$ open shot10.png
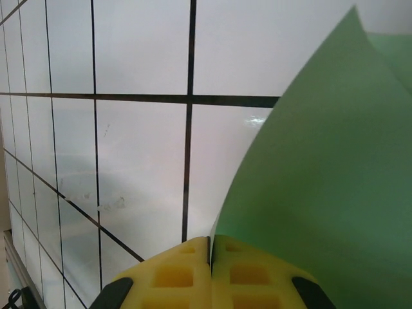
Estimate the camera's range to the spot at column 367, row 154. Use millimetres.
approximately 65 millimeters

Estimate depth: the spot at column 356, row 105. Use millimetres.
approximately 66 millimeters

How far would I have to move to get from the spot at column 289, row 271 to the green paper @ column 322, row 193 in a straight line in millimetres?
approximately 24 millimeters

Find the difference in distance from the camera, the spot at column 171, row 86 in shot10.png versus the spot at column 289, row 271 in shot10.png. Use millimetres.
approximately 57 millimeters

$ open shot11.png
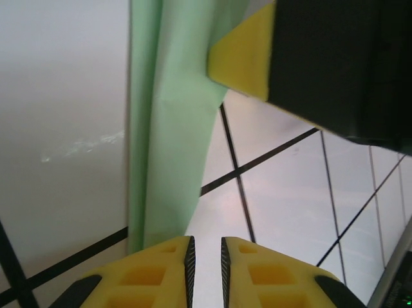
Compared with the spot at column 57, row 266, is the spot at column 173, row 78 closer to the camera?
no

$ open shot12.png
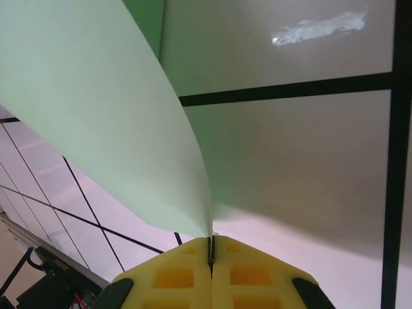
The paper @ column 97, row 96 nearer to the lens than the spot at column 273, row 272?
no

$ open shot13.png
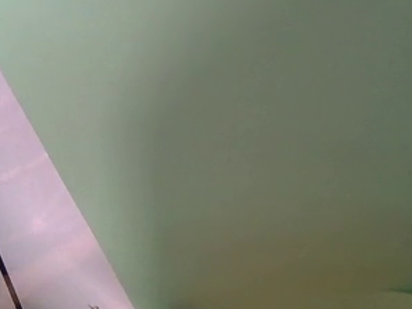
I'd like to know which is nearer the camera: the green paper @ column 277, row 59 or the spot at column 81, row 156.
the green paper @ column 277, row 59

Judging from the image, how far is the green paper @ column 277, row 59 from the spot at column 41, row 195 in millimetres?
approximately 65 millimeters

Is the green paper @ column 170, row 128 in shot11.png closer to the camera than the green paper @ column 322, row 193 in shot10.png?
no

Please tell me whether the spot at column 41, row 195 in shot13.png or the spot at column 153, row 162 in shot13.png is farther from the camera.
the spot at column 41, row 195 in shot13.png

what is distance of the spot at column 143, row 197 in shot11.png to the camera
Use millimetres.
approximately 102 millimeters

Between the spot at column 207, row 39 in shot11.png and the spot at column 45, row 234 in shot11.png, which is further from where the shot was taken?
the spot at column 207, row 39 in shot11.png

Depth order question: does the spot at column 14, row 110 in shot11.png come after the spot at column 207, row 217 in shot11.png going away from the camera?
no

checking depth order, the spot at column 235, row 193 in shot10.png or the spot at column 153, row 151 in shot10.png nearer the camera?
the spot at column 235, row 193 in shot10.png

